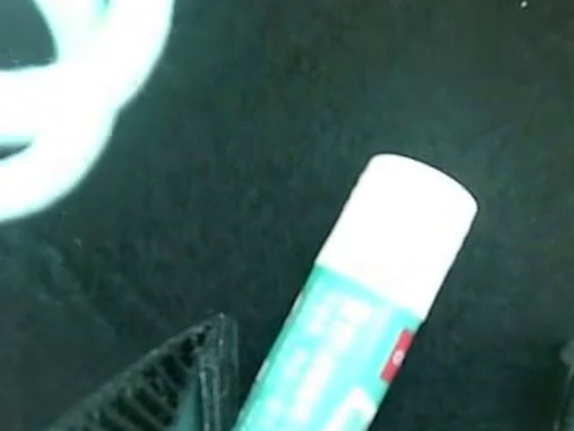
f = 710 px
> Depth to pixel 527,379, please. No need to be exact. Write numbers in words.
fifteen centimetres
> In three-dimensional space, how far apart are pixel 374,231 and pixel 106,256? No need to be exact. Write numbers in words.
seven centimetres
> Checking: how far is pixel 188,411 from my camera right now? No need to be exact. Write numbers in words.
eleven centimetres
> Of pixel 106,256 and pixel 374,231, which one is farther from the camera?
pixel 106,256
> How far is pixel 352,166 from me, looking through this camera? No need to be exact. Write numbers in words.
seventeen centimetres
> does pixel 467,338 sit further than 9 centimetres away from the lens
yes
